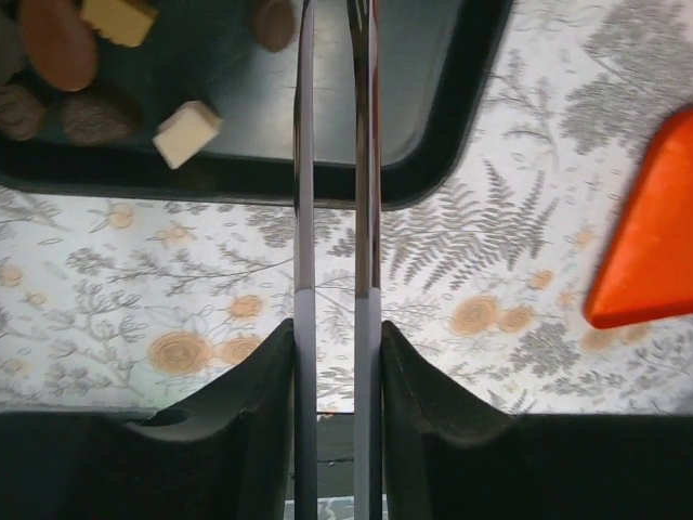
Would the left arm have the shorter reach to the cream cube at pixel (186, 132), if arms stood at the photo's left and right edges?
yes

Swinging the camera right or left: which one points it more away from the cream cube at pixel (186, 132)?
right

